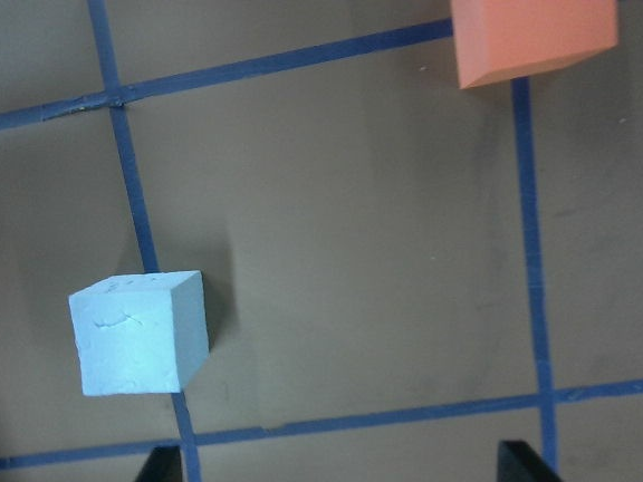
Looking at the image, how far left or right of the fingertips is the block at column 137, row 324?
It's 10.1 cm to the left.
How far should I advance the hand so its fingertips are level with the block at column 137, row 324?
Roughly 13.0 cm.
